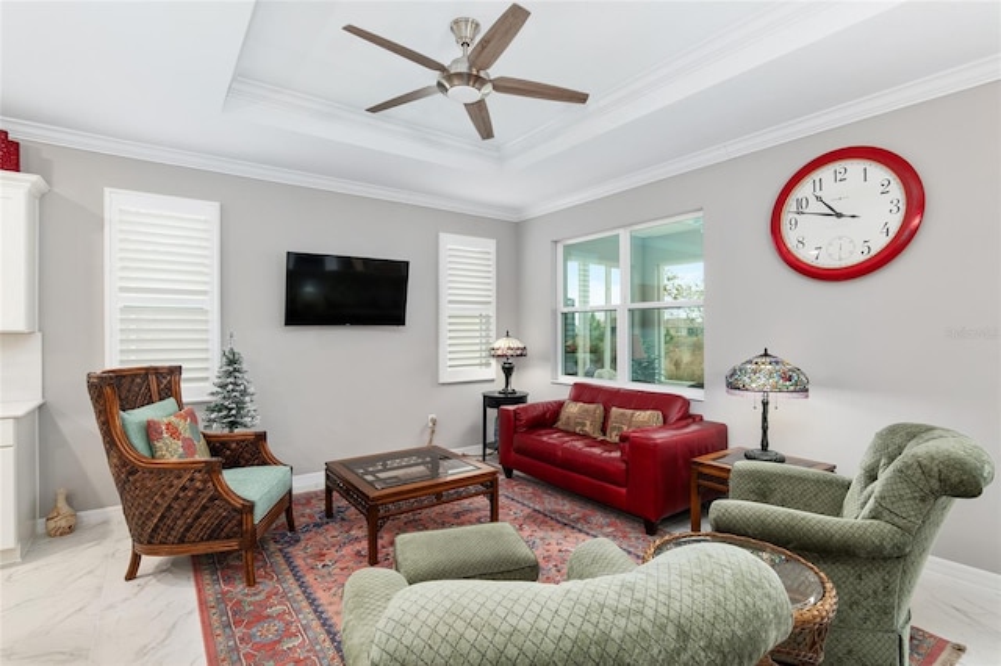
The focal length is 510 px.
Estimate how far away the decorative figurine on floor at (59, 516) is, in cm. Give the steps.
Edge pixels: (60, 488), (60, 536)
Actual size ≈ 32.1 cm
Size in the image = 536 - 488 = 48 px
Distance from the camera = focal length * actual size / size in the image = 510 * 32.1 / 48 = 341.1 cm
